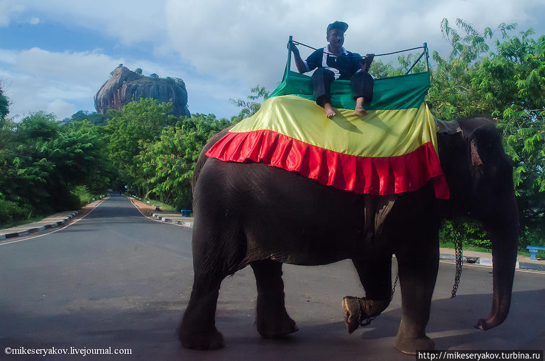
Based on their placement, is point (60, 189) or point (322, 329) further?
point (60, 189)

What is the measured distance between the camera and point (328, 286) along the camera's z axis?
5.41 m

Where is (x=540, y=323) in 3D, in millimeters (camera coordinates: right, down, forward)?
(2523, 1342, 3850)

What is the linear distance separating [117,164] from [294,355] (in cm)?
4603

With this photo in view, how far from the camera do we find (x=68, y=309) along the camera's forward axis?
4.07 metres

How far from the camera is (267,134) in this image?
2.83m

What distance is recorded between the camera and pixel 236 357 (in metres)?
2.89

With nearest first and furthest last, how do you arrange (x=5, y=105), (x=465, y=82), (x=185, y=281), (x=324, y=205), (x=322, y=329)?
(x=324, y=205) → (x=322, y=329) → (x=185, y=281) → (x=465, y=82) → (x=5, y=105)

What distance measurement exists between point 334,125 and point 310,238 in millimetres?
812

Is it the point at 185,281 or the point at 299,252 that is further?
the point at 185,281

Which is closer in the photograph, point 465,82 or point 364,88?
point 364,88

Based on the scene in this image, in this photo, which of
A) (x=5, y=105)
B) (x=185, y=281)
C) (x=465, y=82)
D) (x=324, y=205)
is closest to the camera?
(x=324, y=205)

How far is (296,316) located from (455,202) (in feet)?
6.22

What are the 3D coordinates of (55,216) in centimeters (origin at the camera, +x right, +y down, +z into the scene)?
(-1018, 171, 1917)

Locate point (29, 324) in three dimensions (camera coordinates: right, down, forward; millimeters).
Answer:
(-2102, 1243, 3535)

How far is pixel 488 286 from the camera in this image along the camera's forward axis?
5633mm

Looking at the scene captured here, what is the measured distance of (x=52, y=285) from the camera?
16.8 ft

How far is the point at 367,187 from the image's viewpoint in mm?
2676

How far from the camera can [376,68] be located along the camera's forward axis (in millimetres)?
14688

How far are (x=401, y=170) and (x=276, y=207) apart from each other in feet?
2.82

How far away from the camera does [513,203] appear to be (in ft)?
9.74

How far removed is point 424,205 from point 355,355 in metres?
1.19

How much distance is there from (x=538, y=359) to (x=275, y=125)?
2.45 m
